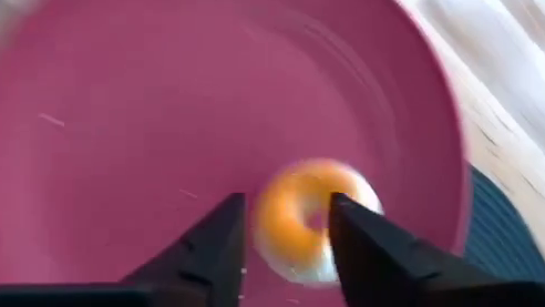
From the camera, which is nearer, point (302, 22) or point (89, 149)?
point (89, 149)

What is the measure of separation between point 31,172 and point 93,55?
0.160 ft

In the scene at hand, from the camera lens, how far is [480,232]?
206 mm

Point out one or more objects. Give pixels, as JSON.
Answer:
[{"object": "small orange-iced toy donut ring", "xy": [308, 221]}]

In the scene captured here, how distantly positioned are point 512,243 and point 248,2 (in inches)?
7.88

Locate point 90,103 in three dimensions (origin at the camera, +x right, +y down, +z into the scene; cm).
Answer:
(-7.2, -2.0, 13.7)

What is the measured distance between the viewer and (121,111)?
0.143 meters

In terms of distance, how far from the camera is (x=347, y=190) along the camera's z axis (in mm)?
133

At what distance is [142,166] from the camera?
14.7 centimetres

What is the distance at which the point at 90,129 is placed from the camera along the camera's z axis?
13.8 cm

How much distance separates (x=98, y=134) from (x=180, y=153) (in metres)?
0.033

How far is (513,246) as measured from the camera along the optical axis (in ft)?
0.707

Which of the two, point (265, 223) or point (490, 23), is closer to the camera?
point (265, 223)

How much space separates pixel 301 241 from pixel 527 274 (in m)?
0.173

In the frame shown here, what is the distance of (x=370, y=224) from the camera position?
8.3 cm

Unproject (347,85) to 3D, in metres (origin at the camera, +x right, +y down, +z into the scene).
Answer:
(0.036, -0.032, 0.173)

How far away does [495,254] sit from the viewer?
21.0cm

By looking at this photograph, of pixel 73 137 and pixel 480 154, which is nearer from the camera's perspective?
pixel 73 137
